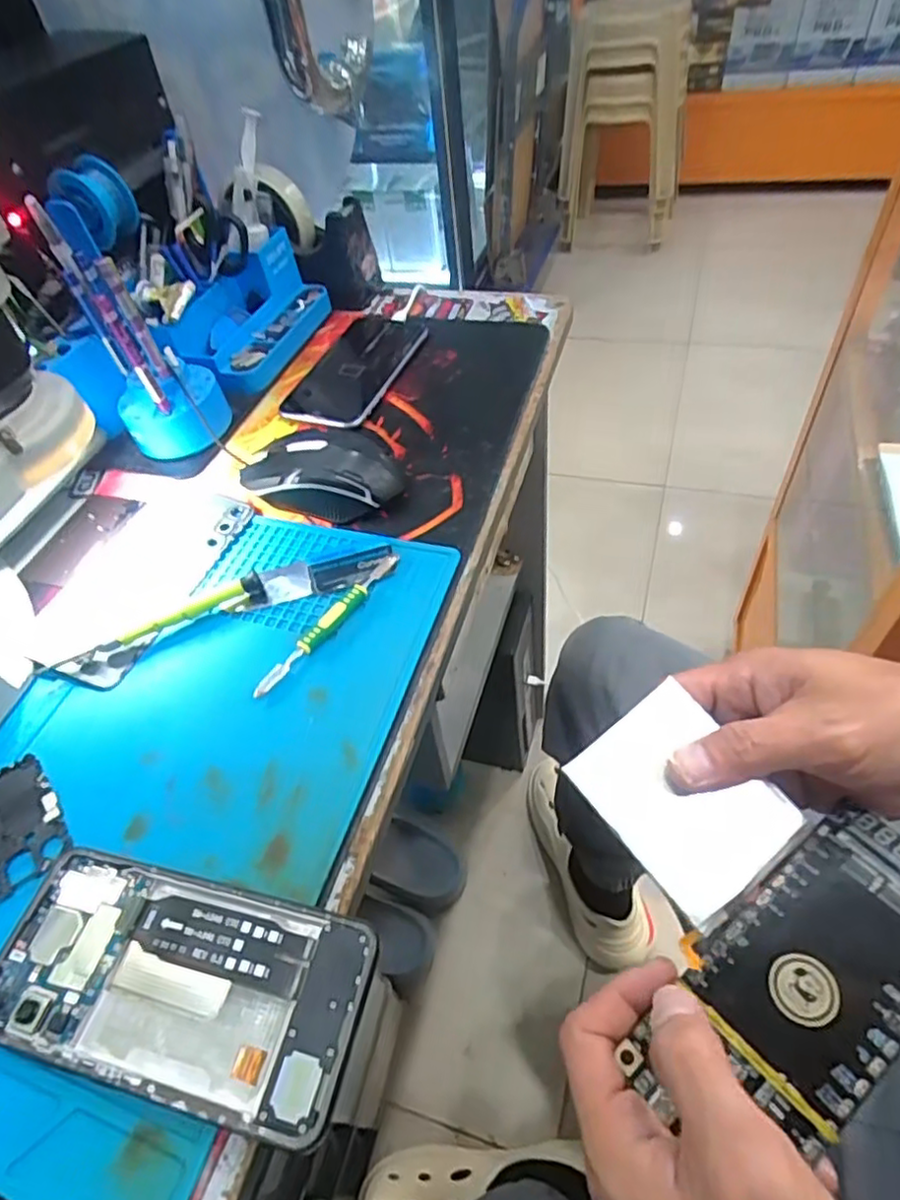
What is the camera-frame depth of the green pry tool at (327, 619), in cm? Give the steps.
Edge pixels: (253, 697), (396, 554)
True size across the line of sight ≈ 11.8 cm
Apparent size = sqrt((396 - 253)^2 + (697 - 554)^2) = 202 px
Focal length ≈ 660 px
Distance = focal length * true size / apparent size = 660 * 11.8 / 202 = 38.6 cm
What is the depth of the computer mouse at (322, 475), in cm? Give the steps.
Edge pixels: (239, 472), (404, 479)
True size across the line of sight ≈ 11.5 cm
Apparent size = sqrt((404 - 239)^2 + (479 - 472)^2) = 165 px
Distance = focal length * true size / apparent size = 660 * 11.5 / 165 = 46.0 cm
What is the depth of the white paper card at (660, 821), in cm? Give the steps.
Edge pixels: (612, 725), (754, 883)
True size across the line of sight ≈ 8.5 cm
Apparent size = sqrt((754 - 612)^2 + (883 - 725)^2) = 212 px
Distance = focal length * true size / apparent size = 660 * 8.5 / 212 = 26.5 cm
